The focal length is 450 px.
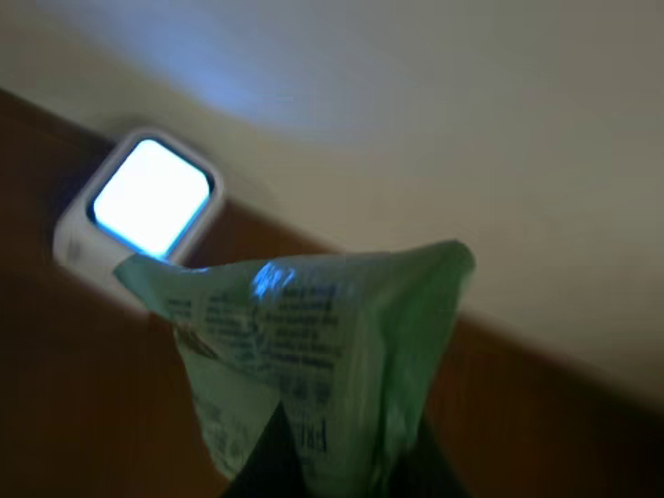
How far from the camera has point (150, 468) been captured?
0.355 m

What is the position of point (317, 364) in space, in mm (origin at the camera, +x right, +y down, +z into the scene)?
(-2, 19, 72)

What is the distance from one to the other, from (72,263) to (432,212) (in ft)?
1.036

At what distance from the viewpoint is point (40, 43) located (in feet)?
1.198

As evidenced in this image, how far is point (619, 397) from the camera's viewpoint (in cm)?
61.7

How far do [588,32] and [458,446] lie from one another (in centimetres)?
40.7

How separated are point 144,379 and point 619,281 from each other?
44.8cm

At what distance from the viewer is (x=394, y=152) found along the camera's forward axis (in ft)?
1.203

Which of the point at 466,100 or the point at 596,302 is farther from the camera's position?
the point at 596,302

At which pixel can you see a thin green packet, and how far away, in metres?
(305, 345), 0.075 metres

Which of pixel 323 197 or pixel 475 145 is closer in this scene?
pixel 475 145

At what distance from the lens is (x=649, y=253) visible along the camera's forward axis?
1.270ft

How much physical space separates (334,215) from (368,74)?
0.174 meters

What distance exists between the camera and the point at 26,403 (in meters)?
0.339

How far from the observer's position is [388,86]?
1.033ft

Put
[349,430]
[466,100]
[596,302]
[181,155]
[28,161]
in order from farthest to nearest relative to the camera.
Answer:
[596,302] → [28,161] → [181,155] → [466,100] → [349,430]

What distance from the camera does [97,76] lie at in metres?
0.380

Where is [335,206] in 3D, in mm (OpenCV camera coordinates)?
(4, -42, 447)
